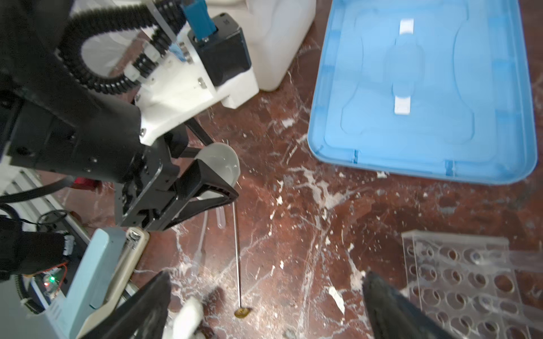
Measured from the camera, the spot at column 172, row 68 is 0.132m away.
The camera sees the spot at column 207, row 84 at a depth of 0.127m.
The estimated depth of the spot at column 389, row 226 from the camera is 0.237m.
Between the spot at column 370, row 240 and the spot at column 188, row 256, the greater distance from the camera belongs to the spot at column 188, row 256.
The distance between the lens and the spot at column 92, row 232 is 0.371m.
The camera's distance to the spot at column 372, row 53 comes out to 0.310m.
distance from the spot at column 372, row 53 to the spot at column 172, row 68 is roughly 0.319m
